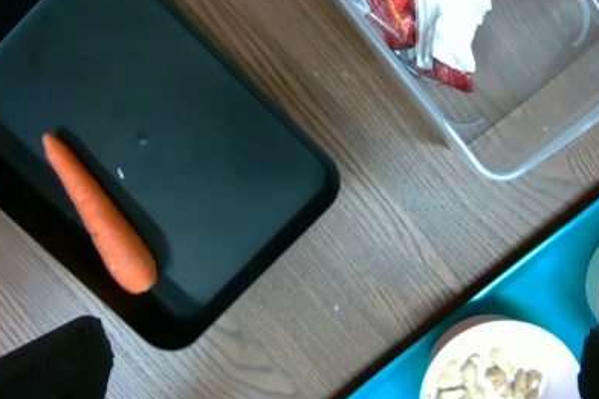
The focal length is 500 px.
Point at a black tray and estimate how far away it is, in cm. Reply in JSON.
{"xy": [181, 124], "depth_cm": 37.8}
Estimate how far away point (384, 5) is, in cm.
35.7
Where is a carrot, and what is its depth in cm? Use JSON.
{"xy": [129, 262], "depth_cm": 36.4}
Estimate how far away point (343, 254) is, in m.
0.394
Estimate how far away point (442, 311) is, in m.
0.401
